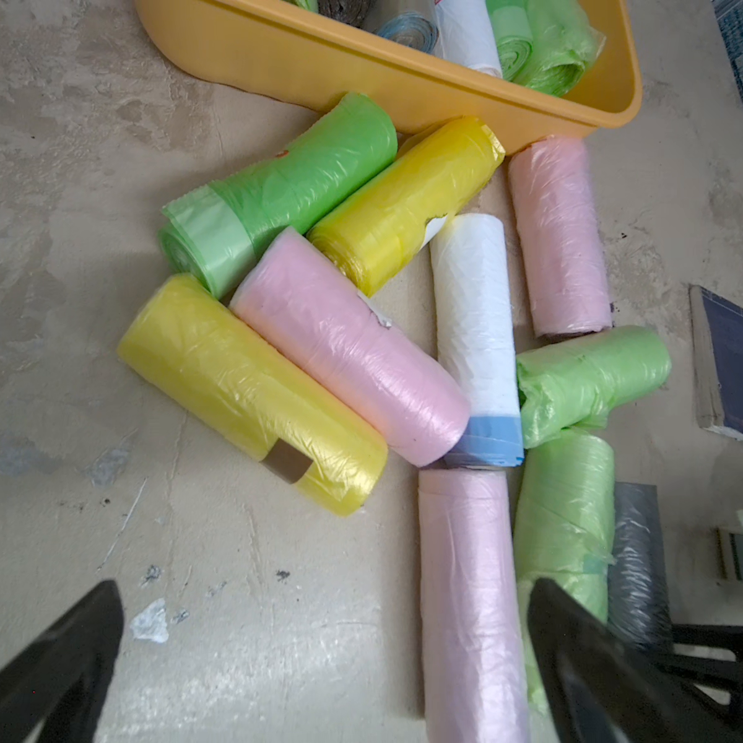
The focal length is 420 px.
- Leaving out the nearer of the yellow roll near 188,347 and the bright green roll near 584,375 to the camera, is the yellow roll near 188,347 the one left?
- No
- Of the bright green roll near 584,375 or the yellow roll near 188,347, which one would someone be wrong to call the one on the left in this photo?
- The bright green roll
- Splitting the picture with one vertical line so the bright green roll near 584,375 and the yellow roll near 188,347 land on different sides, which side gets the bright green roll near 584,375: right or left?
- Right
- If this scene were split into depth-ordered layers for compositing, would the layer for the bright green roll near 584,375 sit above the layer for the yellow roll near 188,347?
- No
